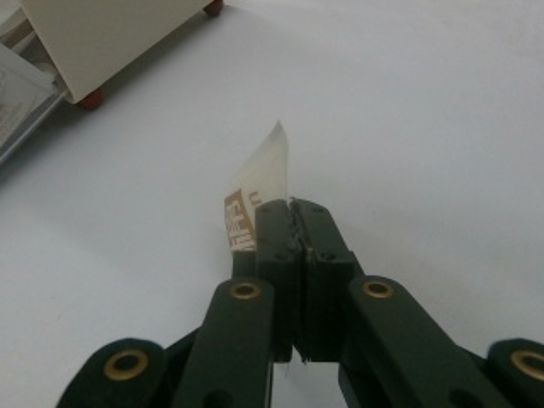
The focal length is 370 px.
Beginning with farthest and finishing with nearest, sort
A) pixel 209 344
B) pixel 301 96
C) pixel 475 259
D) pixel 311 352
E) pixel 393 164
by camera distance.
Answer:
pixel 301 96 → pixel 393 164 → pixel 475 259 → pixel 311 352 → pixel 209 344

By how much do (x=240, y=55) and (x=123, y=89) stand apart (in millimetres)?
80

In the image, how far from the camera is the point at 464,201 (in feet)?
0.560

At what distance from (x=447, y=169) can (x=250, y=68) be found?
5.20 inches

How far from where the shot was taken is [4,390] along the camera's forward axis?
131mm

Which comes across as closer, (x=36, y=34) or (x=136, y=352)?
(x=136, y=352)

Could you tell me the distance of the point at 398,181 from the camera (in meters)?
0.179

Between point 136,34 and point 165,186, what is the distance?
3.89 inches

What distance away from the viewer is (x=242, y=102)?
0.217m

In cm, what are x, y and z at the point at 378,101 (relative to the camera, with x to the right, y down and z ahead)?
(6.0, -5.8, 21.2)

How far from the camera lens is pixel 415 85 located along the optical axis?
0.716ft

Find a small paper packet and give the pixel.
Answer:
(260,192)

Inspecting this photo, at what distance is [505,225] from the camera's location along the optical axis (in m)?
0.163

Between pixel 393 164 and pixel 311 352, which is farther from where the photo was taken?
pixel 393 164

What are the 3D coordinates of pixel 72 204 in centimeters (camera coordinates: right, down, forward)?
(-10.0, 0.0, 17.9)

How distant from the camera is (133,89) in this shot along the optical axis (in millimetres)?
230

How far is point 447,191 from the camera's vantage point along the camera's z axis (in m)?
0.174

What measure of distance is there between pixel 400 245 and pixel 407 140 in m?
0.063
